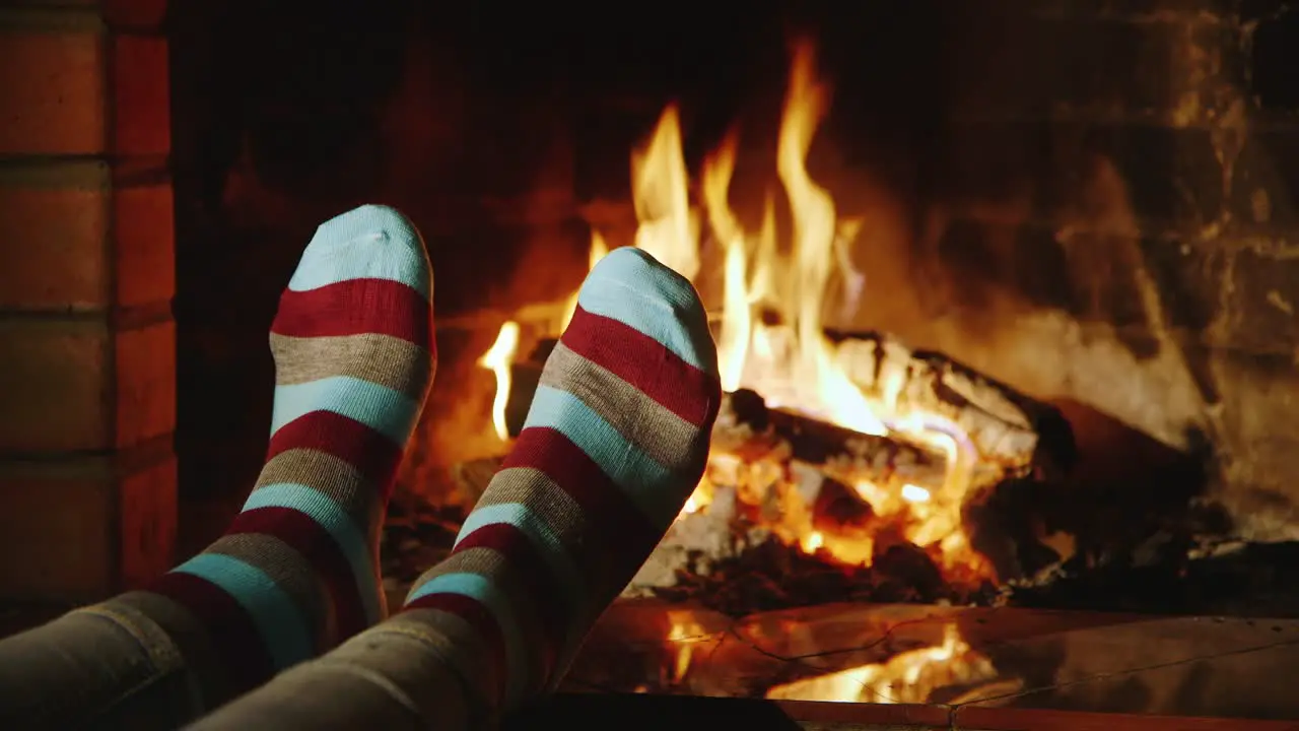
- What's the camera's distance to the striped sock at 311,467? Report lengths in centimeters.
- roughly 125 cm
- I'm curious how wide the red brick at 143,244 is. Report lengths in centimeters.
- roughly 10 cm
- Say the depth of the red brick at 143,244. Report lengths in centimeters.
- roughly 133 cm
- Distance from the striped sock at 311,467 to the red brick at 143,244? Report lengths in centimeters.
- roughly 19 cm
